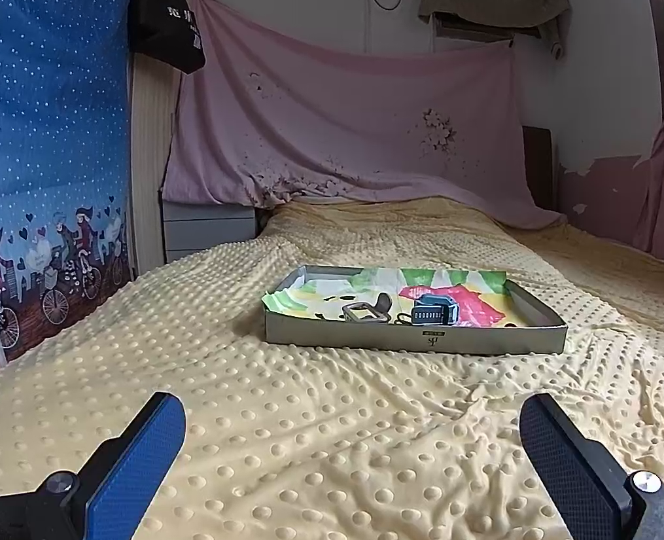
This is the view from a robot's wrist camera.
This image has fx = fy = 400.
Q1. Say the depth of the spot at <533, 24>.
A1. The depth is 164.1 centimeters.

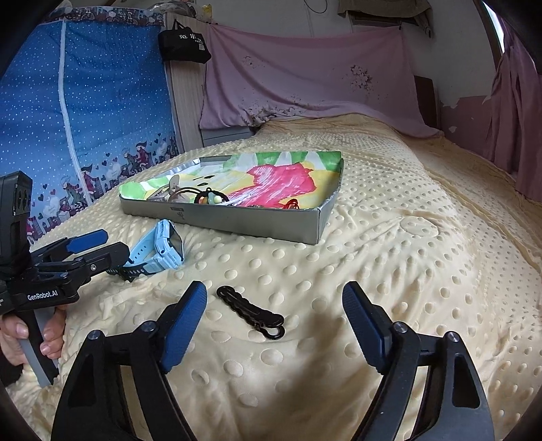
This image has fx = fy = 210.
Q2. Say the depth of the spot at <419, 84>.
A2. The depth is 103.2 centimeters.

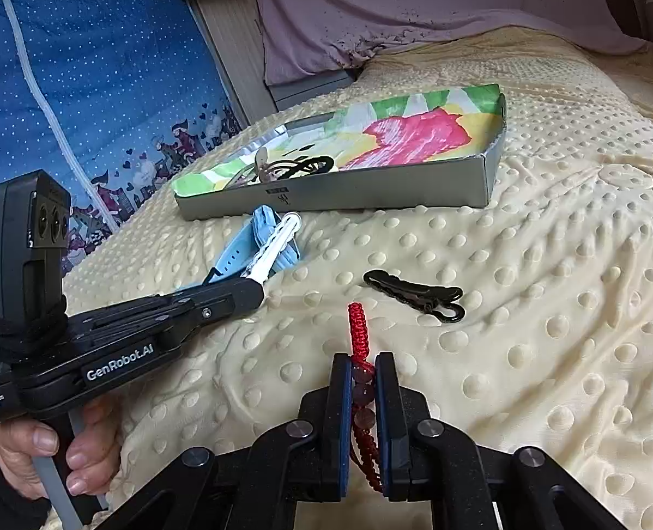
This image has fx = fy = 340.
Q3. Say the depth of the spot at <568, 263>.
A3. The depth is 13.3 centimeters.

